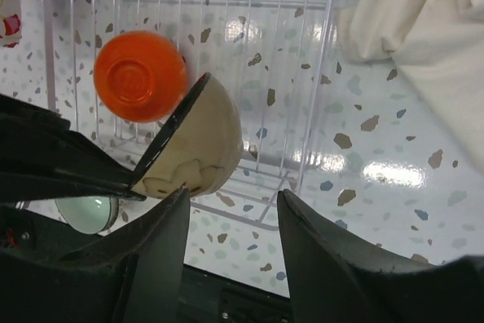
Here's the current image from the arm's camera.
**Looking down the gripper's axis, how far ahead of the tips is the glossy orange-red bowl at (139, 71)?
A. 207 mm
B. 97 mm**
A

**Current distance from fingertips to the white cloth at (420, 15)?
A. 226 mm
B. 55 mm
C. 112 mm**
A

**Which side of the fingers is the glossy orange-red bowl on, and how far over?
A. right by 102 mm
B. left by 102 mm**
B

